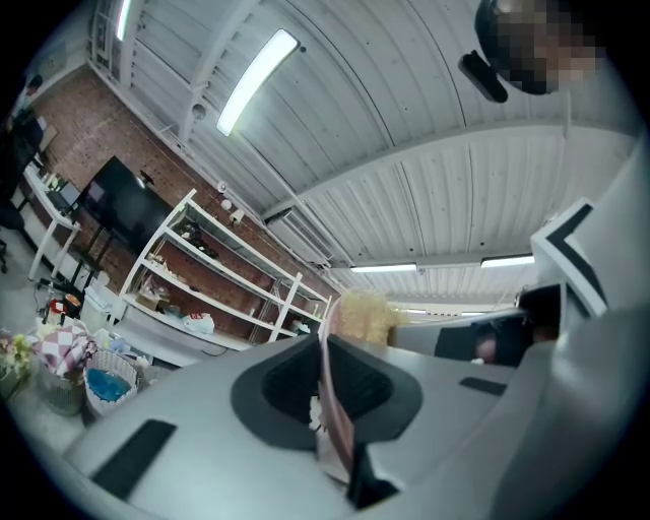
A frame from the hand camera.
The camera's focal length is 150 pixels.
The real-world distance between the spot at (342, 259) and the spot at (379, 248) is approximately 98 centimeters.
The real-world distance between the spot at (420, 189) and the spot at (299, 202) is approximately 158 centimeters.
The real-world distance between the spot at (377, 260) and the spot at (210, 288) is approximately 306 centimeters.
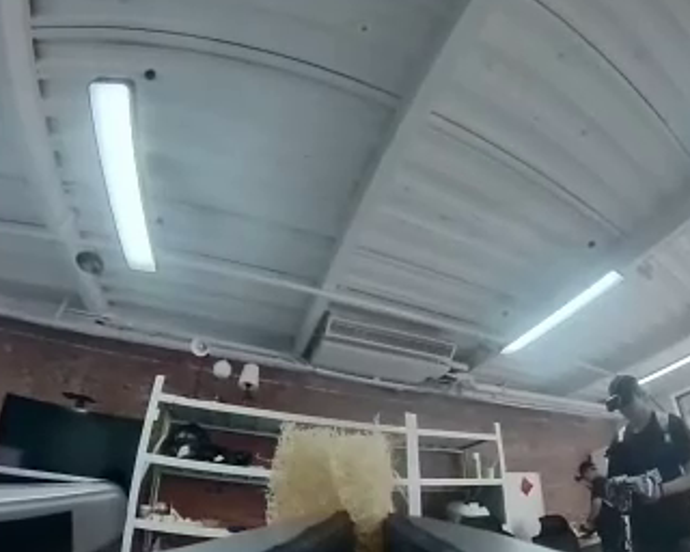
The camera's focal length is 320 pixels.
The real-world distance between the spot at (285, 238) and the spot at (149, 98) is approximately 119 centimeters.
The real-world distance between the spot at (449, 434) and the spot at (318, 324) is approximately 154 centimeters.
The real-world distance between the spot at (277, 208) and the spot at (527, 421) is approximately 397 centimeters.
